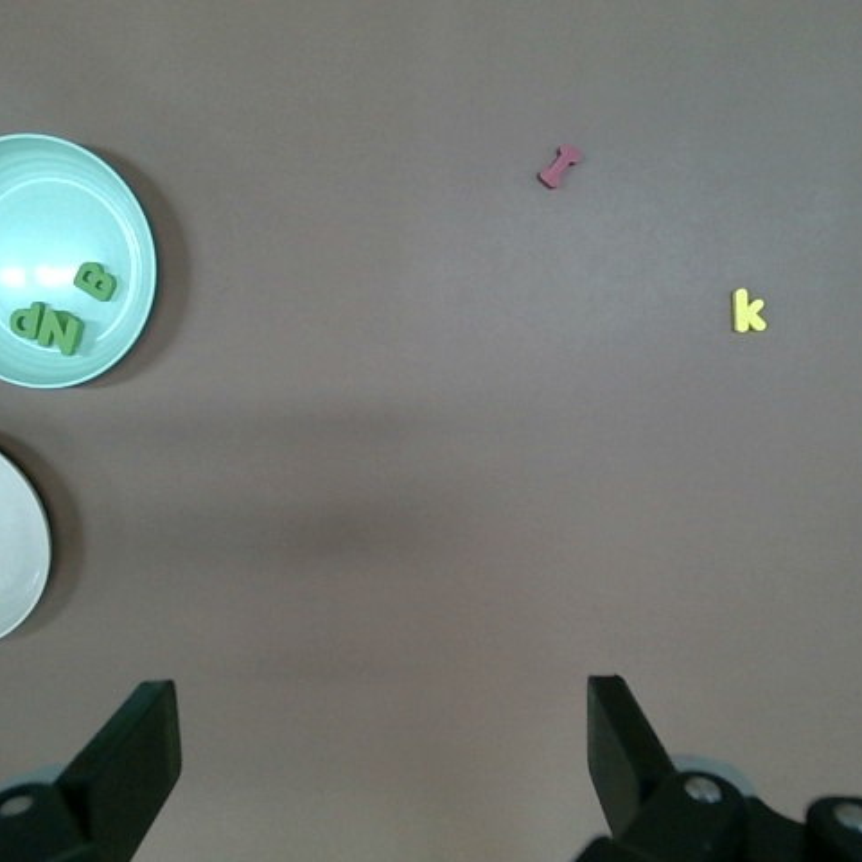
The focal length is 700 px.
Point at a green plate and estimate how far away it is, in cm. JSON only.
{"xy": [26, 216], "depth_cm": 56.6}
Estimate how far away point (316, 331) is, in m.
0.57
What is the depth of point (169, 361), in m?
0.58
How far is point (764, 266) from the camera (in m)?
0.54
